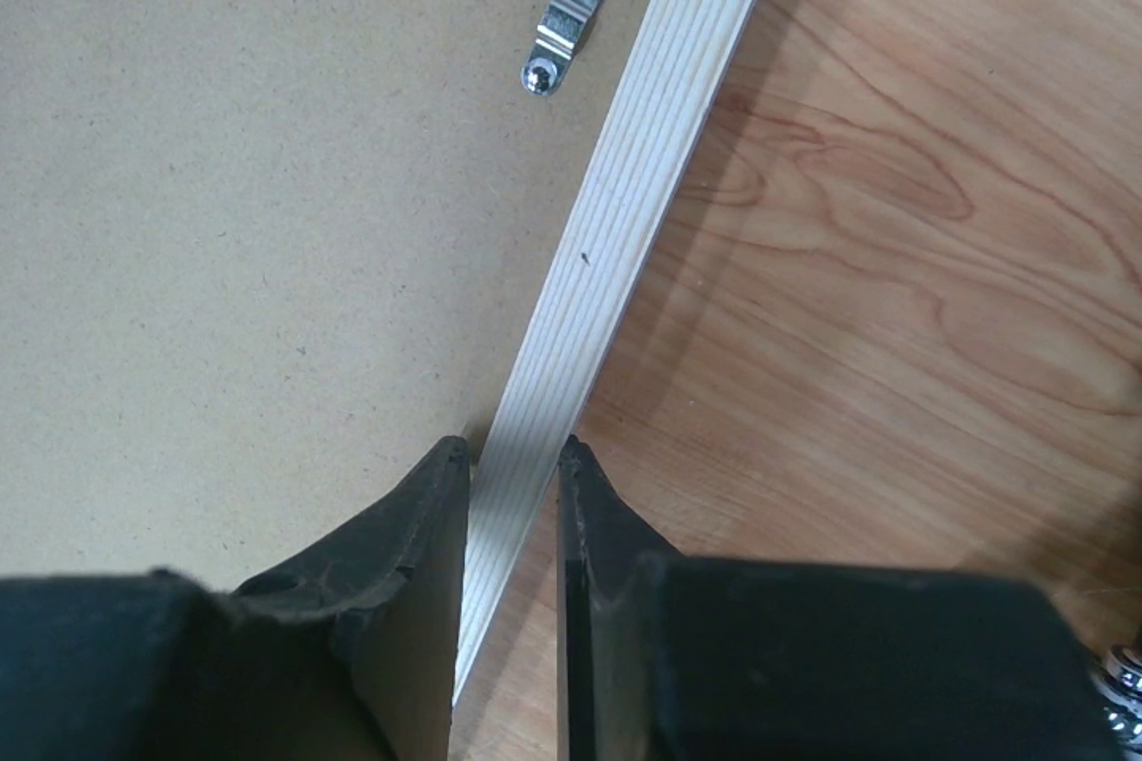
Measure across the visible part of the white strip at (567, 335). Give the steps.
Actual size ≈ 1.7 cm
Edges: (532, 321), (605, 351)
Size in the image = √((605 - 532)² + (351 - 321)²) = 79 px
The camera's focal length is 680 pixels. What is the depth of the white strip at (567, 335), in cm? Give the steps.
Depth = focal length · actual size / size in the image = 680 · 1.7 / 79 = 14.6 cm
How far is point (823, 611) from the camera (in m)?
0.03
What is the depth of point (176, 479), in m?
0.19
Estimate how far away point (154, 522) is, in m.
0.20
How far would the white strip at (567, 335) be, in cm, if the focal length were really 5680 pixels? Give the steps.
Depth = focal length · actual size / size in the image = 5680 · 1.7 / 79 = 122.2 cm
